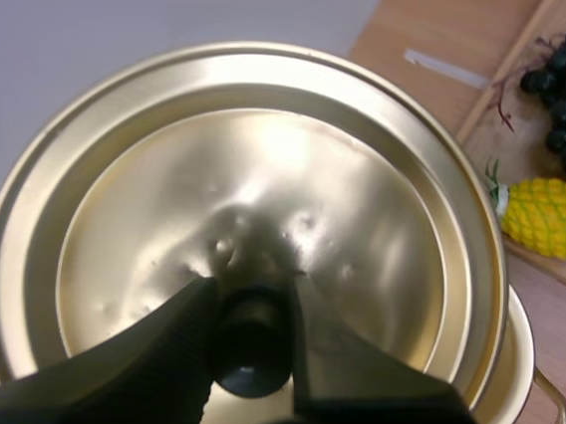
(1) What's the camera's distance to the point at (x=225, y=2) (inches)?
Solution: About 18.6 in.
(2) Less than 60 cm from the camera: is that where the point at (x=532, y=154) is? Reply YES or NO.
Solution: YES
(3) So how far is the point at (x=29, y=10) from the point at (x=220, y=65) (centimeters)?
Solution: Close to 62.8 cm.
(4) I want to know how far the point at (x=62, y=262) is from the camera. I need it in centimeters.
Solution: The camera is 15.3 cm from the point at (x=62, y=262).
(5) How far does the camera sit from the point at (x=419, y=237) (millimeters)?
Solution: I'd estimate 142 mm.
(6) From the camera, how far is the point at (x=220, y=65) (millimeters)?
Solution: That's 141 mm.
